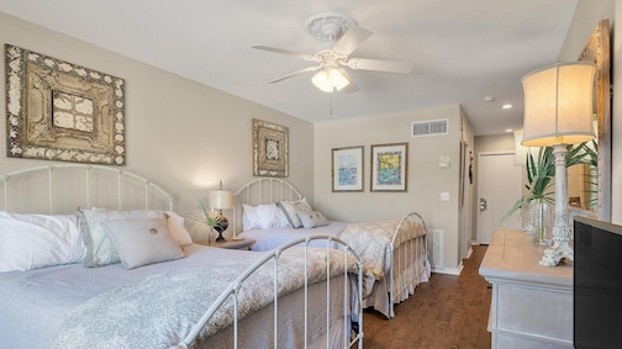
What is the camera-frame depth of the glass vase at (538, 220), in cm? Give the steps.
Opposite edges: (538, 199), (538, 245)
Actual size parallel to the image plane ≈ 28.2 cm
Size in the image = 245 - 199 = 46 px
Focal length ≈ 320 px
Distance from the camera = focal length · actual size / size in the image = 320 · 28.2 / 46 = 196.2 cm
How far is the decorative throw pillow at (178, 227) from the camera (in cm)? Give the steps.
Opposite edges: (171, 211), (185, 247)
Actual size parallel to the image plane ≈ 33.8 cm
Size in the image = √((185 - 171)² + (247 - 211)²) = 39 px
Distance from the camera = focal length · actual size / size in the image = 320 · 33.8 / 39 = 277.3 cm
